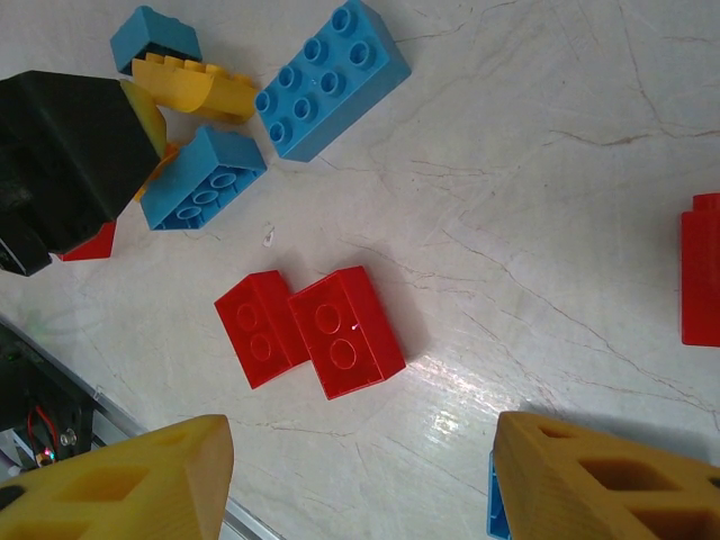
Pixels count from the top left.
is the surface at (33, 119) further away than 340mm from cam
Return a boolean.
false

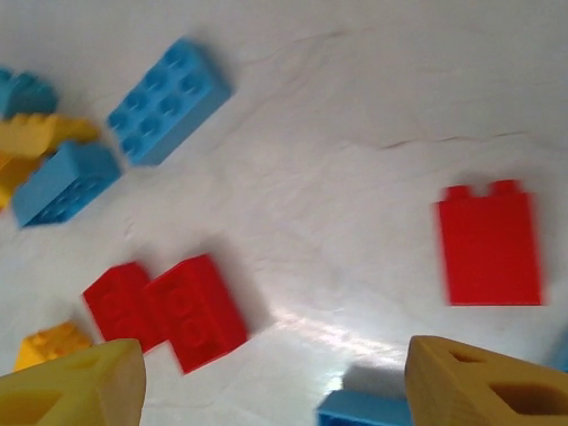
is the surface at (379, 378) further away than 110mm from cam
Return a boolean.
true

